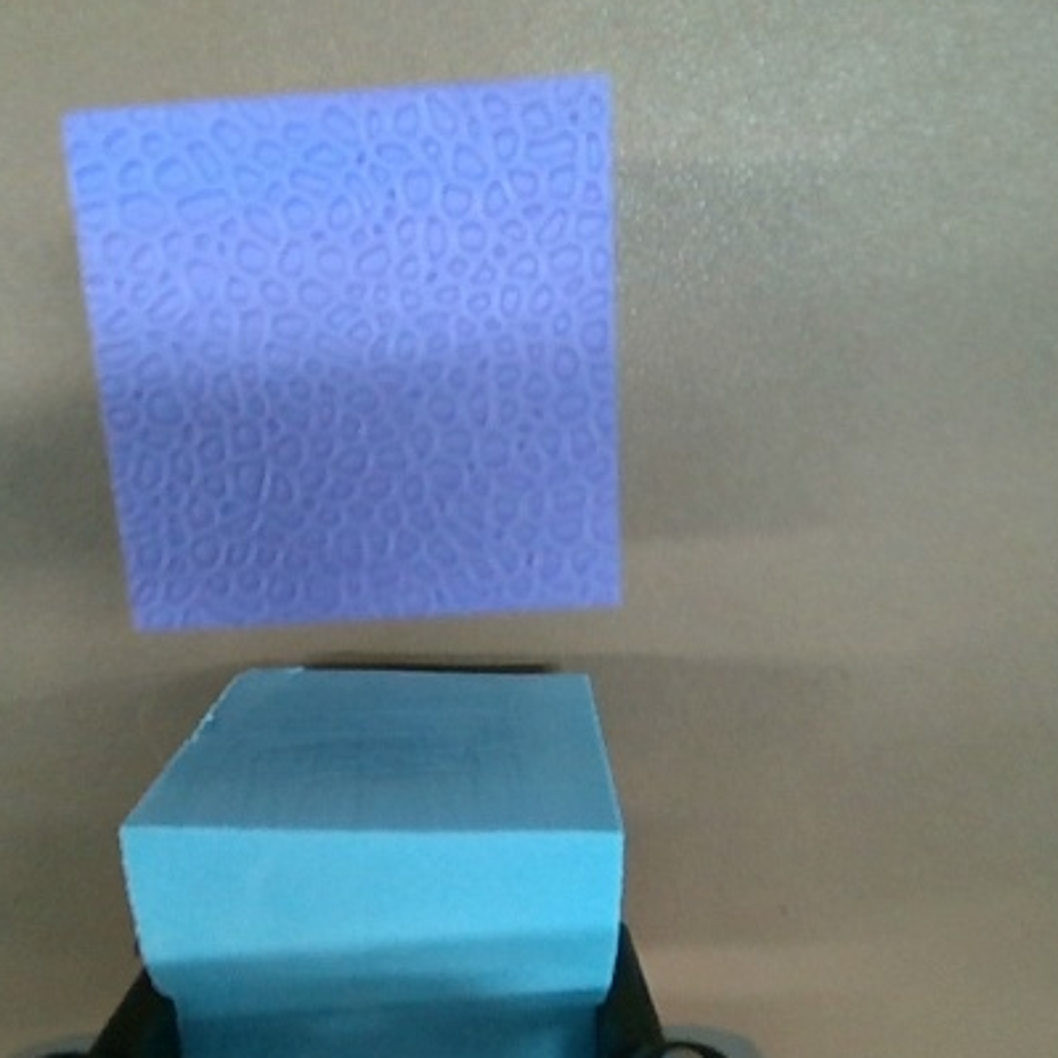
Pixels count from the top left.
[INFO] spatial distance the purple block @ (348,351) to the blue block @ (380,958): 93 millimetres
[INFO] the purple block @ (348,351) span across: 85 millimetres
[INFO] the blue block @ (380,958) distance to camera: 132 millimetres
